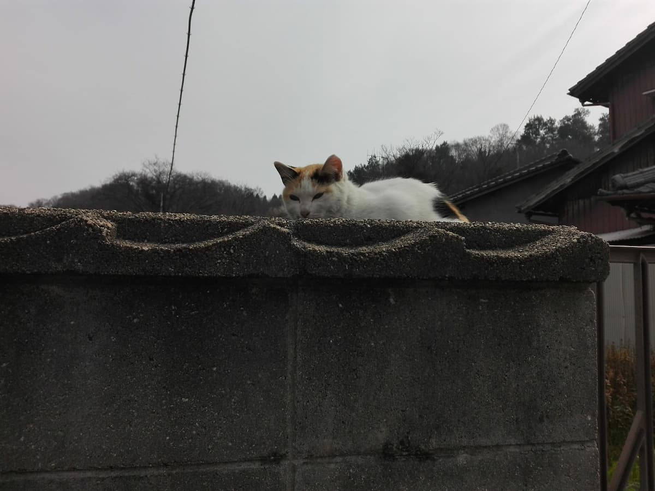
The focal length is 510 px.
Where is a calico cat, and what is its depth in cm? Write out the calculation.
Position in the image: (363, 198)
Edge pixels: (284, 185), (468, 219)
Size in pixels = sqrt((468 - 284)**2 + (219 - 185)**2) = 187 px
Physical size ~ 28.0 cm
Distance = focal length * physical size / size in pixels = 510 * 28.0 / 187 = 76.4 cm
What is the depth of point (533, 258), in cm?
58.5
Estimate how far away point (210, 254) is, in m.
0.563
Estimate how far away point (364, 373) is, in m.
0.580
